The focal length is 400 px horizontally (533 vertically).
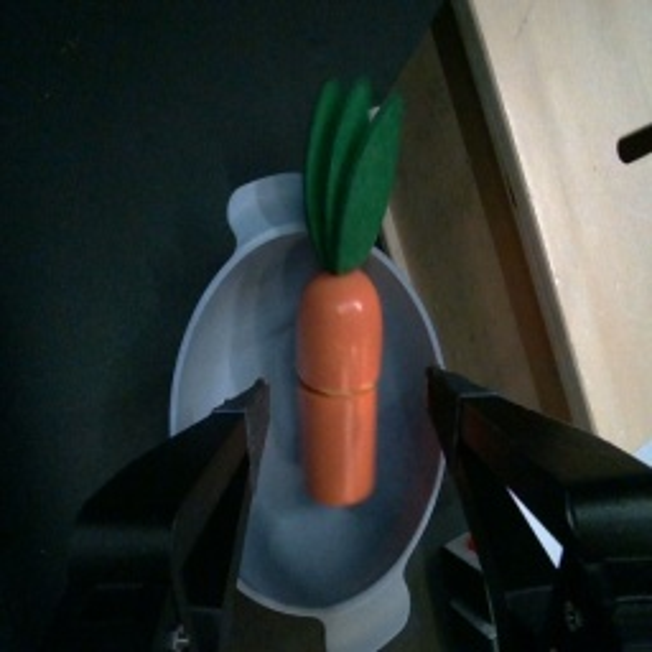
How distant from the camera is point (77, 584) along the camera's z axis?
7.0cm

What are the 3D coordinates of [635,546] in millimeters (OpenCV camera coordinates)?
(54, 29, 70)

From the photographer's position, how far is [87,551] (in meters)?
0.071

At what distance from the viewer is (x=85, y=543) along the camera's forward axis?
0.071 m

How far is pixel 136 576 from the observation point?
0.230 feet

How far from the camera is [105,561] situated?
2.77 inches

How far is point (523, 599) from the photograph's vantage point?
0.098 m

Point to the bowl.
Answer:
(225, 357)

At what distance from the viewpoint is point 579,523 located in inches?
2.76

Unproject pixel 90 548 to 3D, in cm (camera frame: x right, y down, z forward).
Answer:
(-4.2, 3.0, 7.1)

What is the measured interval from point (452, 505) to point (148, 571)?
18.8 centimetres

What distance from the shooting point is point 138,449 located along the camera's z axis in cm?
18.9

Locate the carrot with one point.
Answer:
(340, 383)
